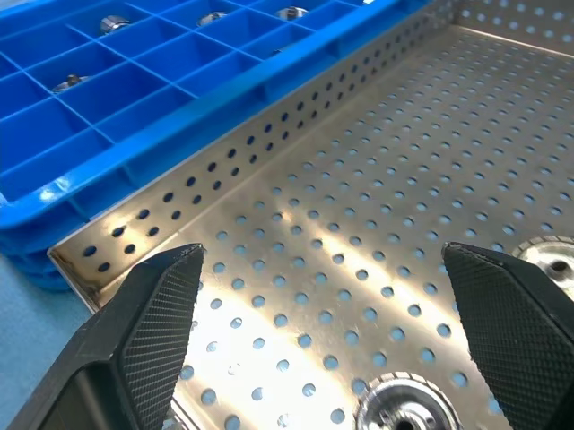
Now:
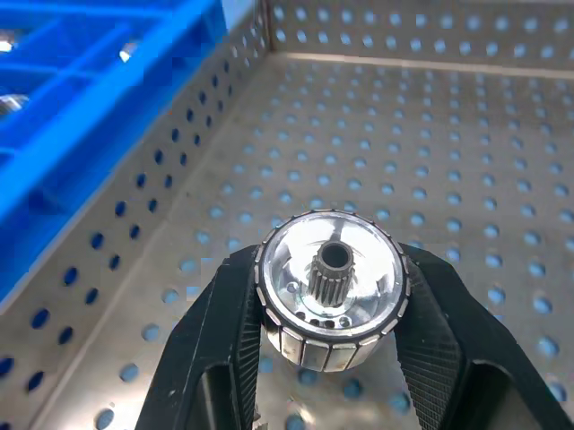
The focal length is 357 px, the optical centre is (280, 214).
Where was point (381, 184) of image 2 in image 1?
[491, 118]
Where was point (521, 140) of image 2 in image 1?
out of view
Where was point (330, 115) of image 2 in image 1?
[473, 75]
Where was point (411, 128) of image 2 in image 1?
[527, 96]
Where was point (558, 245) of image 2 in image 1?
out of view
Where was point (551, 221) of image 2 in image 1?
out of view
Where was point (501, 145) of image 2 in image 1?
out of view
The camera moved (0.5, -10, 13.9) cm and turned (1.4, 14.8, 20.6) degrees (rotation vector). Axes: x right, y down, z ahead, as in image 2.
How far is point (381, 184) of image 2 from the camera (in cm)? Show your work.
In image 1: (491, 118)
Lens distortion: small
Corrected for the turn = (491, 118) rotated by (-1.4, -14.8, -20.6) degrees = (342, 90)
Shift in y = 90 - 184 = -94 px
Pixels from centre = 90 - 214 = -124 px
Depth = (focal length × move down - pixels from centre × move ahead) / shift = (357 × (-10) - (-124) × 13.9) / (-94) = (-3570 - (-1723.6)) / (-94) = -1846.4 / (-94) = 19.6 cm
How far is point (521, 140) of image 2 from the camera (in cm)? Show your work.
In image 1: out of view, so can't triangulate
Depth by eye ≈ 20.2 cm
